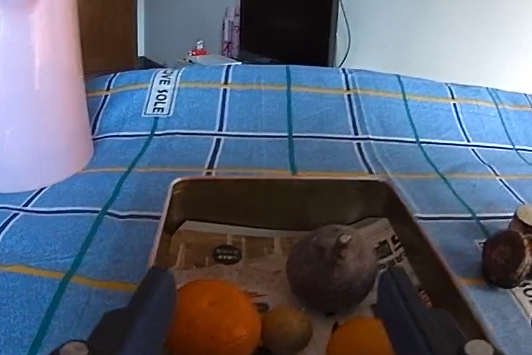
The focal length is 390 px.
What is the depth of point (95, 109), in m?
0.45
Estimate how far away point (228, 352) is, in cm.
15.9
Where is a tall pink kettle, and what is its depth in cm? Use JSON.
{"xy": [22, 69], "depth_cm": 27.6}
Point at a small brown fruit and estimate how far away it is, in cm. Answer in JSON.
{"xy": [287, 331], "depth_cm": 17.5}
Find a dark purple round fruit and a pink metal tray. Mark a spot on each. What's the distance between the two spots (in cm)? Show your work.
Dark purple round fruit: pixel (333, 267), depth ~ 19.1 cm
Pink metal tray: pixel (280, 190), depth ~ 26.5 cm
Offset across the image ~ 4.4 cm
Depth offset = 26.5 - 19.1 = 7.4 cm
Straight-line distance = sqrt(offset across the image**2 + depth offset**2) = sqrt(4.4**2 + 7.4**2) = 8.6 cm
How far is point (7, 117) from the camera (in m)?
0.28
